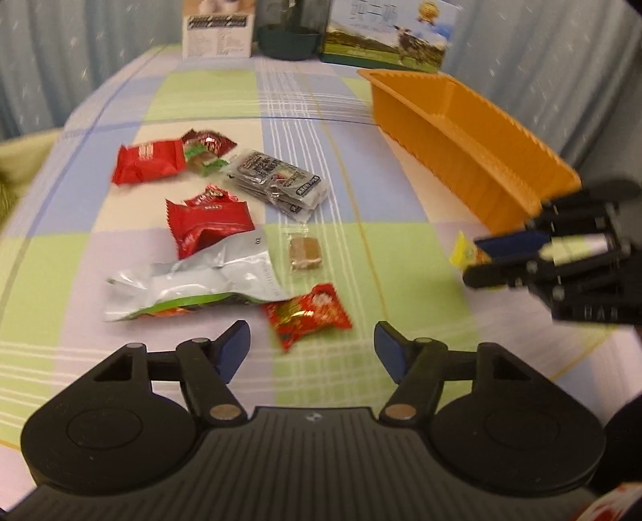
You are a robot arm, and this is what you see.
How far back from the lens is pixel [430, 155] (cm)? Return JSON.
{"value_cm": 29.3}
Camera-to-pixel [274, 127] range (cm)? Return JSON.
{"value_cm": 31.8}
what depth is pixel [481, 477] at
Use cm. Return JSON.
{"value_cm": 3.6}
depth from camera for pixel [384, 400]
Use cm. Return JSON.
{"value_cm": 15.8}
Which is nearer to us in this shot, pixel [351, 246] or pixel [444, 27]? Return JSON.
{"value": "pixel [351, 246]"}
